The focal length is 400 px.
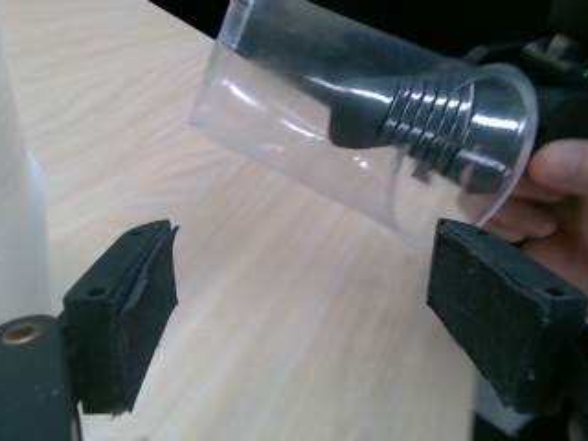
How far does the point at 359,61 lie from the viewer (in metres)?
0.13

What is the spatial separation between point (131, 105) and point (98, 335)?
315mm

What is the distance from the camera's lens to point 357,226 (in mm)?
342

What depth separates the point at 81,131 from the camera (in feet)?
0.96

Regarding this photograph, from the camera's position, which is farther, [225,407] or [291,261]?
[291,261]

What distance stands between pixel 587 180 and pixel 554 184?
1.2 centimetres

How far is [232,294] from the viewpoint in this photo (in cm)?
24.6

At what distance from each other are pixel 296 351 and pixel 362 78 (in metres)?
0.17

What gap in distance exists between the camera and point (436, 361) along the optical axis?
0.28 meters

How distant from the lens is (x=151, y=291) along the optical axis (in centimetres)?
8.4

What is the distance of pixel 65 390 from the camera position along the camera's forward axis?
2.05 inches

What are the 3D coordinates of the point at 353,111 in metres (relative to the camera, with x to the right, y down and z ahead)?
(0.019, -0.036, 0.133)

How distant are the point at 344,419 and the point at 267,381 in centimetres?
4.7

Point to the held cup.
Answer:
[315, 118]

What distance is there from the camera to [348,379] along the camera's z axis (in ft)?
0.78

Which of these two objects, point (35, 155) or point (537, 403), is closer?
point (537, 403)

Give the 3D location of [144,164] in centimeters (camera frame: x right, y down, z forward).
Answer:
(-11.4, -4.3, 29.4)

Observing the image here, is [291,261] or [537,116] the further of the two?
[291,261]
